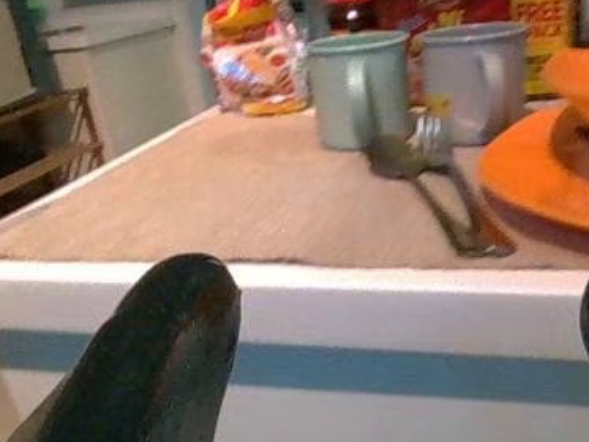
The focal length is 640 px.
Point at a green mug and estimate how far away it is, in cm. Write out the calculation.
Position in the image: (357, 70)
Opposite edges: (313, 93), (406, 88)
Size in the image = sqrt((406 - 313)^2 + (93 - 88)^2) = 93 px
Physical size: about 7.2 cm
Depth = focal length * physical size / size in the image = 640 * 7.2 / 93 = 49.5 cm
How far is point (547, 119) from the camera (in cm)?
45.1
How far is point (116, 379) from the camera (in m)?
0.066
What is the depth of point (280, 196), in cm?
42.2
